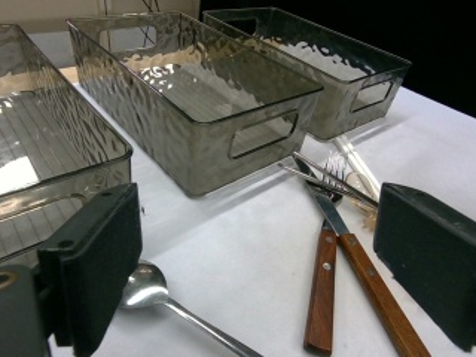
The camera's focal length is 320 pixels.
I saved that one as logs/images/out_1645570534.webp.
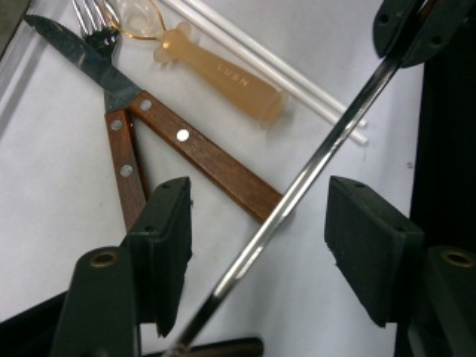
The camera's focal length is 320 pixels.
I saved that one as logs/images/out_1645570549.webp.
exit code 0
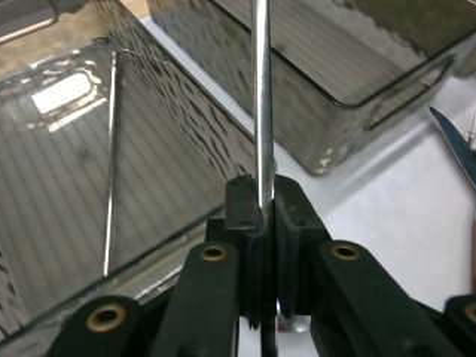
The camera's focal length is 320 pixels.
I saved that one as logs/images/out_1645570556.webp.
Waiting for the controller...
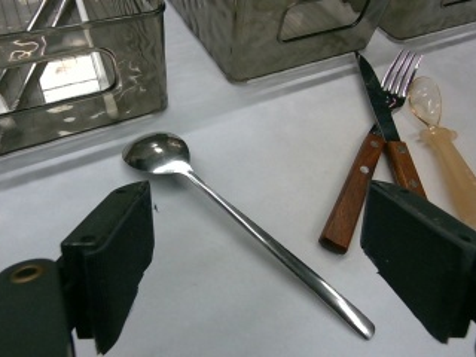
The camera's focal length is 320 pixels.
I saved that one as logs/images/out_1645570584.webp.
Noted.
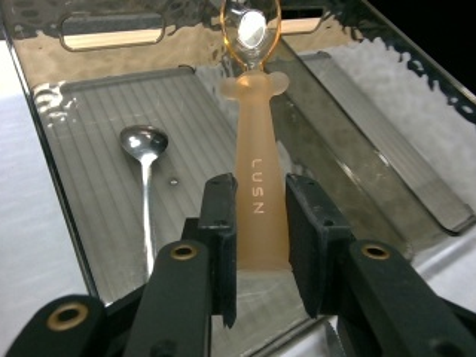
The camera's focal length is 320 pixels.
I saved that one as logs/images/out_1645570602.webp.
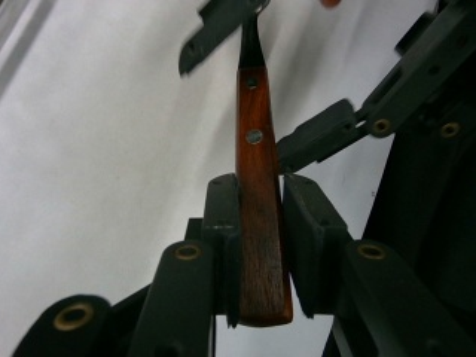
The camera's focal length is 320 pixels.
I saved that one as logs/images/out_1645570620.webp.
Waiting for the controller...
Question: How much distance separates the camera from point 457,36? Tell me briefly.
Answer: Approximately 9.7 centimetres.

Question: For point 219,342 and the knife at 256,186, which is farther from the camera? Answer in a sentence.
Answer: It's point 219,342.

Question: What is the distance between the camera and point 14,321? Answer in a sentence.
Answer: The depth is 16.0 centimetres.

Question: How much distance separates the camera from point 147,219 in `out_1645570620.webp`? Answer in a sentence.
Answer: Point 147,219 in `out_1645570620.webp` sits about 17.7 centimetres away.

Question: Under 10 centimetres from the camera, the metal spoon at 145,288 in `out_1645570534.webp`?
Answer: no

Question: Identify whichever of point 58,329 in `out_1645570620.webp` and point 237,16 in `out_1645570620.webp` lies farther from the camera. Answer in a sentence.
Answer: That would be point 237,16 in `out_1645570620.webp`.

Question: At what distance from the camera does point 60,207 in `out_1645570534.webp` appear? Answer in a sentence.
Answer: I'd estimate 24.6 centimetres.

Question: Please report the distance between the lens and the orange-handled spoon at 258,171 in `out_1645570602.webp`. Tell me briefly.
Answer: About 8.9 centimetres from the camera.

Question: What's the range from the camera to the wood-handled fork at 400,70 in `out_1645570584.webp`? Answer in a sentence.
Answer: Its depth is about 28.4 centimetres.

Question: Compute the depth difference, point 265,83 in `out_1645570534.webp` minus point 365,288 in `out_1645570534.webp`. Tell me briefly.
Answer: About 14.1 centimetres.

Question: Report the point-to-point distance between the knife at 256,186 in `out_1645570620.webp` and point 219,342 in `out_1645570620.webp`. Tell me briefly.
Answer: About 12.0 centimetres.

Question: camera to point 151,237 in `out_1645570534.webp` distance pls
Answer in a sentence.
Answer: It's roughly 24.3 centimetres from the lens.

